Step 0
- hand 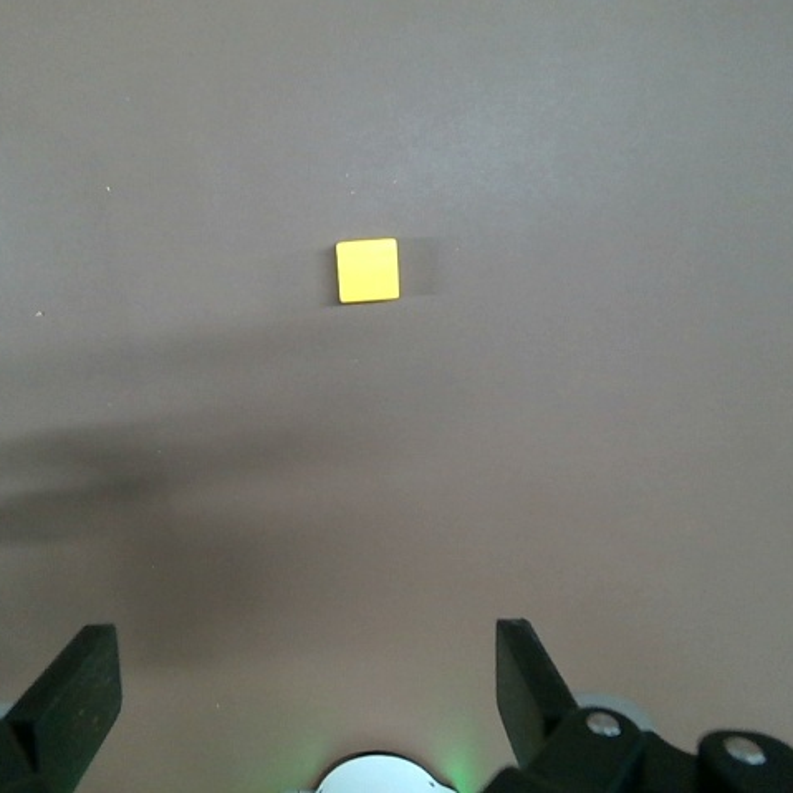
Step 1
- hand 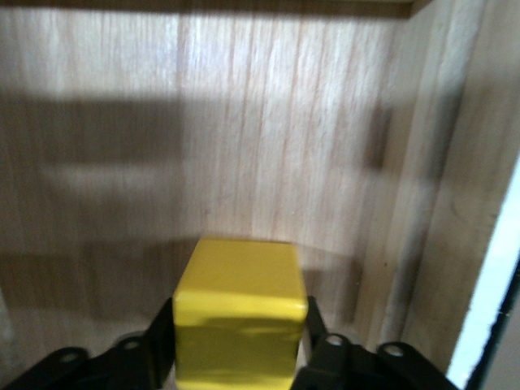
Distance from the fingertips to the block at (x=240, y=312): 5.3cm.
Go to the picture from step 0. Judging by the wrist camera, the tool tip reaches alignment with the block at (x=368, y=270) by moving up.
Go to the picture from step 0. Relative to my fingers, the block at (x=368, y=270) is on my right.
